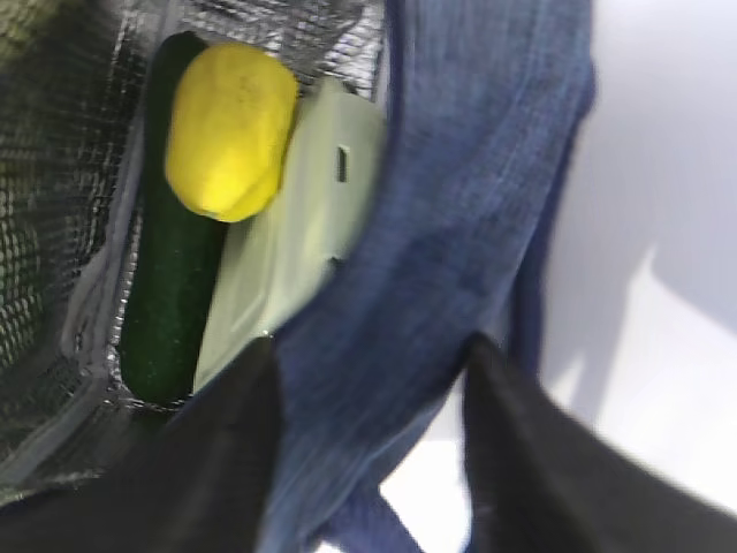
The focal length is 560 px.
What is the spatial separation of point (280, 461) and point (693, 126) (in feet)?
0.424

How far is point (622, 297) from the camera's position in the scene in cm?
15.6

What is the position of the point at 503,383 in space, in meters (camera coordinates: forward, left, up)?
(0.097, -0.023, -0.022)

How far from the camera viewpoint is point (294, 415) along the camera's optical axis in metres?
0.112

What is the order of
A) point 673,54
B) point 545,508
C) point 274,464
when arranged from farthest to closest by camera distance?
point 673,54, point 274,464, point 545,508

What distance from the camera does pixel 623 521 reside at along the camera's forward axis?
0.060 metres

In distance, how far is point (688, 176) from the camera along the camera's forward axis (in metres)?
0.145

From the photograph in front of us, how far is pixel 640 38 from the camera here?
0.539 feet

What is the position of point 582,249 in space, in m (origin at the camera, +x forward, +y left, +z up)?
(0.169, -0.063, 0.002)

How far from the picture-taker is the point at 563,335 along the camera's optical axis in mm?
170

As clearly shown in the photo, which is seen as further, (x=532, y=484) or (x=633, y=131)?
(x=633, y=131)

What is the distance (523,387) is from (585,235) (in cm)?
8.9

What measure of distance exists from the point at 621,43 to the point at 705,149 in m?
0.046

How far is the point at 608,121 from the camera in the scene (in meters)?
0.169

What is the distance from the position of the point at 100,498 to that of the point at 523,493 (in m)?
0.051

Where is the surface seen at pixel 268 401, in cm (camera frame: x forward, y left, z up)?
(9.9, 1.8, -2.5)

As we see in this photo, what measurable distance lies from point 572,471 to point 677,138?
11.1 centimetres

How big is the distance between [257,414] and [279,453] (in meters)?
0.020

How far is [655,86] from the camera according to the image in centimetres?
15.7

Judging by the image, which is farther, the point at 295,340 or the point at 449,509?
the point at 449,509

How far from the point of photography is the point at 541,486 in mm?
69

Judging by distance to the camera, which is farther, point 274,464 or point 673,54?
point 673,54

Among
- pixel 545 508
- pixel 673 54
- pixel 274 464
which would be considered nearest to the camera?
pixel 545 508
